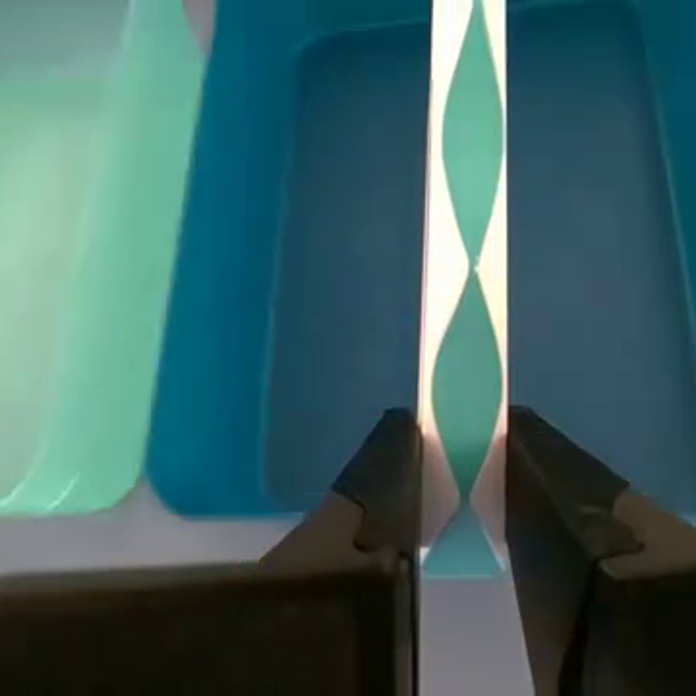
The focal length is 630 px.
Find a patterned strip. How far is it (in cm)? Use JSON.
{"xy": [459, 289], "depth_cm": 9.1}
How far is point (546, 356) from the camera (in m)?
0.238
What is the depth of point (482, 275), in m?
0.091
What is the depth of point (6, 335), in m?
0.287
